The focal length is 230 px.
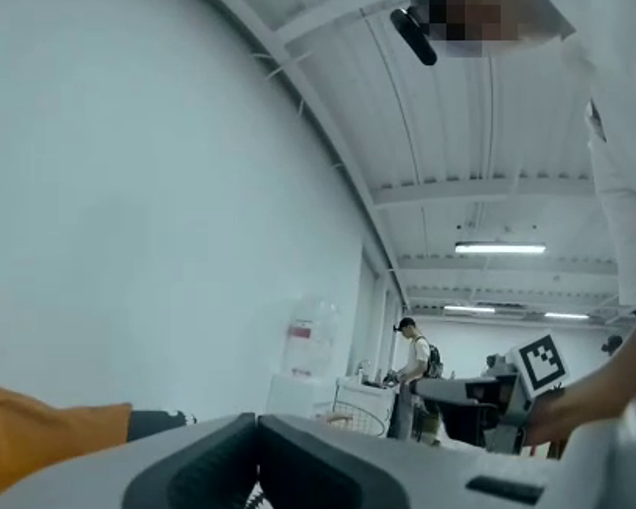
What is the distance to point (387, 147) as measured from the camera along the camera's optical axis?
207.6cm

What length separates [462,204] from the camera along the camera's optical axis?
102.45 inches

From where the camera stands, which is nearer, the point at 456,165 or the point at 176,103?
the point at 176,103

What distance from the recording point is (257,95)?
1207 mm

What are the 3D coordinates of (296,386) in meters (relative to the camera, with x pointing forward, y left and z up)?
(1.123, 0.091, -0.707)

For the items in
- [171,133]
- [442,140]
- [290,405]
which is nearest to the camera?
[171,133]

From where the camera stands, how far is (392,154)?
84.46 inches

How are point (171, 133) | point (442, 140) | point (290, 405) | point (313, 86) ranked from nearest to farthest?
point (171, 133), point (290, 405), point (313, 86), point (442, 140)

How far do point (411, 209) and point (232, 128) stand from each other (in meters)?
2.36

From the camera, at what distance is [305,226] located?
1542 millimetres

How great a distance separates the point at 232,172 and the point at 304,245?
26.37 inches

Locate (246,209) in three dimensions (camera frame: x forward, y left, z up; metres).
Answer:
(1.039, 0.319, 0.215)

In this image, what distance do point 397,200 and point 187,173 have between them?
7.145ft

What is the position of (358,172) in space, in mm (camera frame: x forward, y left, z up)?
(2109, -368, 727)

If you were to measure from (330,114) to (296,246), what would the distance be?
40.79 inches

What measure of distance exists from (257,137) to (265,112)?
0.22 meters

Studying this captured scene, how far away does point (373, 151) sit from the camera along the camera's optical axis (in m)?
2.14

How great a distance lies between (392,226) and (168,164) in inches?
115.41

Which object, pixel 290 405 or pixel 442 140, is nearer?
pixel 290 405

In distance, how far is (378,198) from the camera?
101.82 inches

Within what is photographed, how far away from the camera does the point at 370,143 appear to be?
2.06m

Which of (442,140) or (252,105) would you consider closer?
(252,105)

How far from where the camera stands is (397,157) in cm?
217.7
